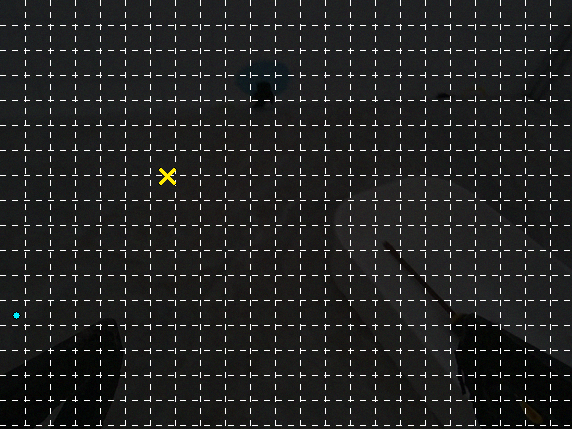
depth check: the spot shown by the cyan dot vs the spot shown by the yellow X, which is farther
the spot shown by the yellow X
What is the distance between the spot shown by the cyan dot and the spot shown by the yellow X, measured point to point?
around 19.4 cm
